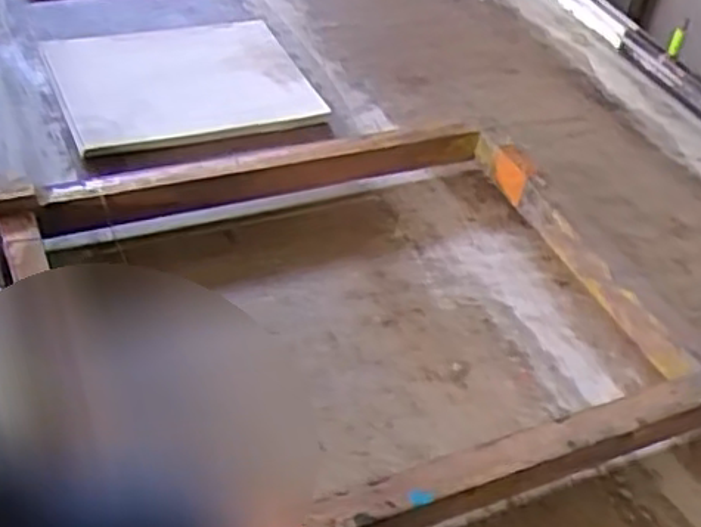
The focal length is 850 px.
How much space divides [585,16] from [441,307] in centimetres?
65.8

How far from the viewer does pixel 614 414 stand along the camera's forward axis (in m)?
0.614

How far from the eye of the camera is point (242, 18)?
1.123 m

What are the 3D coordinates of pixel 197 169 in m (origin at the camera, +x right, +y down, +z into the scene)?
(-0.144, -0.089, 0.801)

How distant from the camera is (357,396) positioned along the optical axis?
26.27 inches

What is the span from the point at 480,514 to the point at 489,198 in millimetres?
377

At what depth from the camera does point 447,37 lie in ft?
3.699

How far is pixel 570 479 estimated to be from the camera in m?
0.625

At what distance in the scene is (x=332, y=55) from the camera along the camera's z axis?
107.3 cm

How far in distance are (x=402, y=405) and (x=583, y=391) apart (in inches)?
6.21

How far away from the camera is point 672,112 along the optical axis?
1.042 m

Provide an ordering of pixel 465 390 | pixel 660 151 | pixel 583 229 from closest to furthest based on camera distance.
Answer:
pixel 465 390
pixel 583 229
pixel 660 151

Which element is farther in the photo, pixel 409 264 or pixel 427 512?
pixel 409 264

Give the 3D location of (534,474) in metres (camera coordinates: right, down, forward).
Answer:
(0.129, 0.148, 0.586)

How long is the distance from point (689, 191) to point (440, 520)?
52.4 cm

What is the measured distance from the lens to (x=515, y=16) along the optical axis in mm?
1208

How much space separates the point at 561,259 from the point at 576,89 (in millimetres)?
350

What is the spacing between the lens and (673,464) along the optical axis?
647mm

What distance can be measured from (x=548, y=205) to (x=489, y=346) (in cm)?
16.7

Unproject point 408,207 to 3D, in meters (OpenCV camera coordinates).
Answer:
(0.059, -0.057, 0.860)

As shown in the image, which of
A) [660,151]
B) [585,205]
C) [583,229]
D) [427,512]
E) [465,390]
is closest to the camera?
[427,512]

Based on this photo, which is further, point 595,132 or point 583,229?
point 595,132

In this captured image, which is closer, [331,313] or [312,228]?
[331,313]
